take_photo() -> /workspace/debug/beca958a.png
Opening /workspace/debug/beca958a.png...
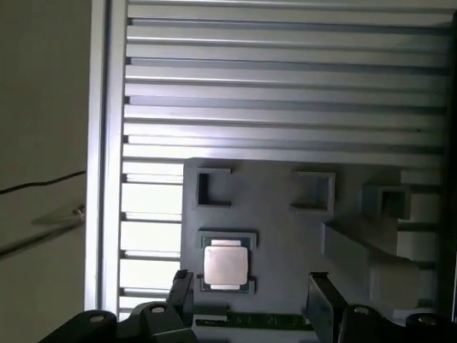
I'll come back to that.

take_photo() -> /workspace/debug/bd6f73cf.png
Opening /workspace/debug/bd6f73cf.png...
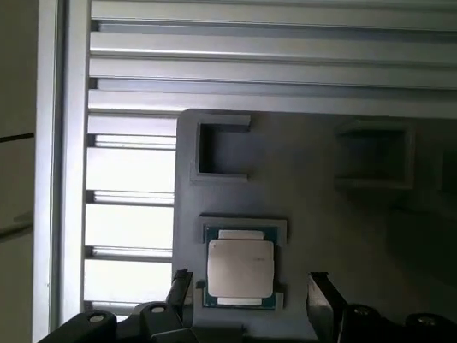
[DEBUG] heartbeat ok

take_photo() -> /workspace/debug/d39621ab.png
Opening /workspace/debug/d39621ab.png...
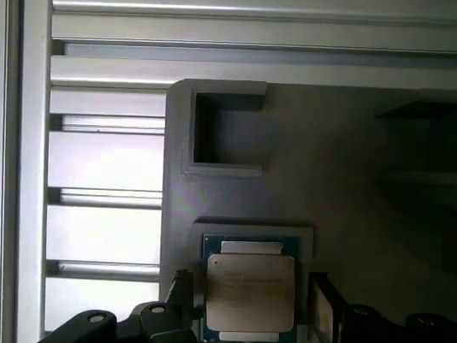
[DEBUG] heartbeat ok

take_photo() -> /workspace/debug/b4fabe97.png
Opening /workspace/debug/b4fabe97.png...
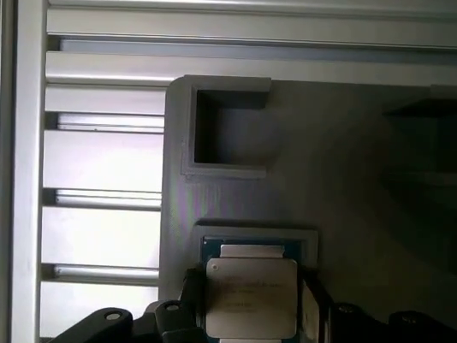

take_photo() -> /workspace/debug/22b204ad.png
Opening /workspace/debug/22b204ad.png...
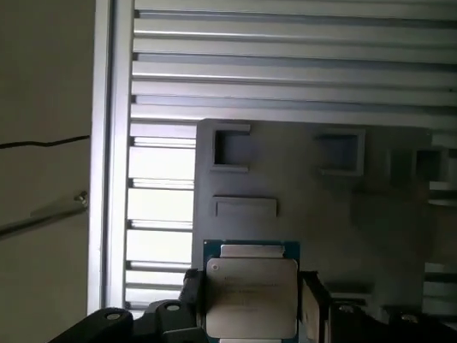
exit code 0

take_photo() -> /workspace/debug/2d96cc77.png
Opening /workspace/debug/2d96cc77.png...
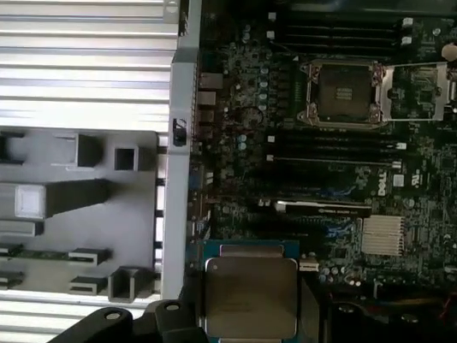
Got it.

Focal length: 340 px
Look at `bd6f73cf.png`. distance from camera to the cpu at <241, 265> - 21 cm
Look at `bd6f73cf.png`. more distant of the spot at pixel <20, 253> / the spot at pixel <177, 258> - the spot at pixel <20, 253>
